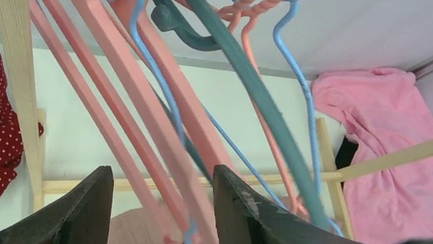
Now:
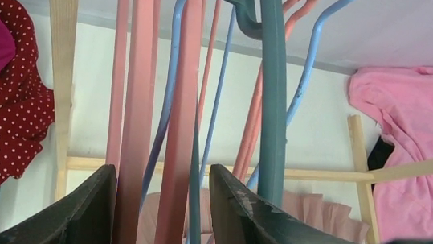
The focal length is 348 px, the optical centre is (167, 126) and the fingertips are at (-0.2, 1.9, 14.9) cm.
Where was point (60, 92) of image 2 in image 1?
[24, 119]
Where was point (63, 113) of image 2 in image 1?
[31, 139]
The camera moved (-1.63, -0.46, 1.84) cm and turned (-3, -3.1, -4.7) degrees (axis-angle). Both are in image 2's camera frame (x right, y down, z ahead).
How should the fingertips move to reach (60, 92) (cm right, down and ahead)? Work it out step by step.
Match in image 1: (24, 119)
Lens distortion: small
With the camera's turn undone = (24, 119) rotated by (3, 3.1, 4.7) degrees = (47, 90)
Parallax in x = 47 - 60 = -13 px
Pixels from centre = 47 - 167 = -120 px
Depth = (focal length * move right - pixels from centre * move ahead) / parallax = (348 * (-1.63) - (-120) * 1.84) / (-13) = (-567.24 - (-220.8)) / (-13) = -346.44 / (-13) = 26.6 cm
Right of the camera = (x - centre x) * depth / focal length = (60 - 167) * 26.6 / 348 = -8.2 cm
Down from the camera = (y - centre y) * depth / focal length = (92 - 126) * 26.6 / 348 = -2.6 cm
Offset = (right, down, depth) - fingertips = (-8.2, -2.6, 26.6) - (-0.2, 1.9, 14.9) = (-8.0, -4.5, 11.7) cm
Between the fingers? no
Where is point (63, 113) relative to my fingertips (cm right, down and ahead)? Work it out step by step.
Match in image 1: (31, 139)
Lens distortion: small, but the point shifts too little to triangulate reliably
Estimated depth: about 32.1 cm
Right of the camera = (x - centre x) * depth / focal length = (63 - 167) * 32.1 / 348 = -9.6 cm
Down from the camera = (y - centre y) * depth / focal length = (113 - 126) * 32.1 / 348 = -1.2 cm
Offset = (right, down, depth) - fingertips = (-9.6, -1.2, 32.1) - (-0.2, 1.9, 14.9) = (-9.4, -3.1, 17.2) cm
Between the fingers? no
